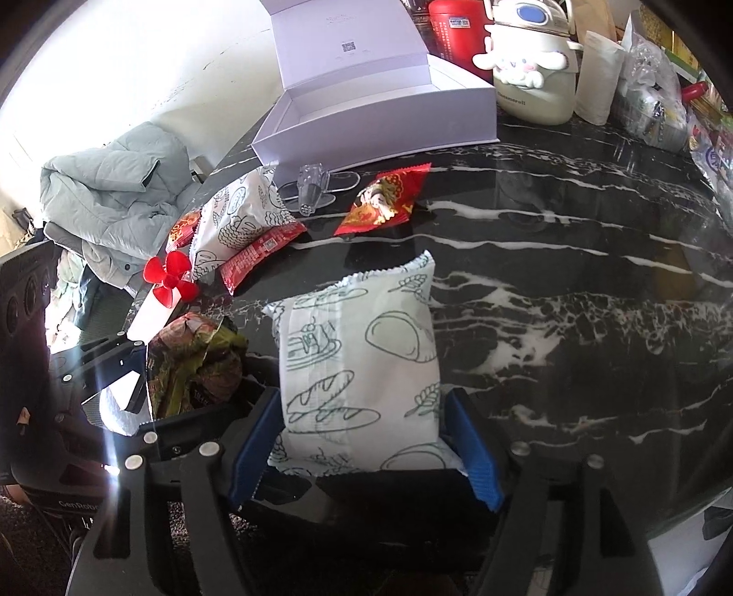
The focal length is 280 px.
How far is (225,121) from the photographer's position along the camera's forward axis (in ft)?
2.044

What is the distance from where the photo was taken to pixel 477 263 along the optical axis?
156mm

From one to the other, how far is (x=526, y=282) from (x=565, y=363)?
2.02 inches

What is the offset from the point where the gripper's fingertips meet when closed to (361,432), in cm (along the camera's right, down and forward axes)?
(-0.2, 0.1, -4.2)

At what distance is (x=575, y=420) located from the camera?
3.99 inches

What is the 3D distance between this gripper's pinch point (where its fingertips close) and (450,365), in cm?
4.4

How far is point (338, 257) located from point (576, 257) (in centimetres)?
15.9

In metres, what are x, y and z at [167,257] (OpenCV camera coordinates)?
(-0.158, -0.048, 0.183)

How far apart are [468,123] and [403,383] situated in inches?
9.23

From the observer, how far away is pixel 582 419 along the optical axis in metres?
0.100

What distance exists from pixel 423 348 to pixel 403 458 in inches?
1.58

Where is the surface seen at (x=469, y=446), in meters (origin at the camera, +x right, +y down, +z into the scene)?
(0.035, 0.042, 0.081)

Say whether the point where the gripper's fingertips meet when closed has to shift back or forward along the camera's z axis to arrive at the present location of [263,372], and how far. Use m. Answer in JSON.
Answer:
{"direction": "forward", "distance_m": 0.031}

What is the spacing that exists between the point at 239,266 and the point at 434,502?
0.201m

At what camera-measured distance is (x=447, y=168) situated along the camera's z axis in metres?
0.204

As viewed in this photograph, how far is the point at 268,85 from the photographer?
1.704ft

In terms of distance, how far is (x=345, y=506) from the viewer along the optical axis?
114 mm

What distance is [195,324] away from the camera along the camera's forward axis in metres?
0.119

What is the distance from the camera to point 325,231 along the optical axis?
20.2cm

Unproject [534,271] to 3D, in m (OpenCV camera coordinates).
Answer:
(0.101, -0.027, 0.143)

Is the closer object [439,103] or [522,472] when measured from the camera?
[522,472]

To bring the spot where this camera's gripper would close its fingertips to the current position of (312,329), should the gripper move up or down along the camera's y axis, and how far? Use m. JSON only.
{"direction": "up", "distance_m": 0.032}

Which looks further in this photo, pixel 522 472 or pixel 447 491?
pixel 447 491

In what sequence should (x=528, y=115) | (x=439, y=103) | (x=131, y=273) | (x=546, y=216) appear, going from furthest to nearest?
(x=131, y=273) > (x=528, y=115) > (x=439, y=103) > (x=546, y=216)

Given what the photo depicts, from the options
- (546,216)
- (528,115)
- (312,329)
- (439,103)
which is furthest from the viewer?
(528,115)

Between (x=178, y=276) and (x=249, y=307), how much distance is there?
0.081 metres
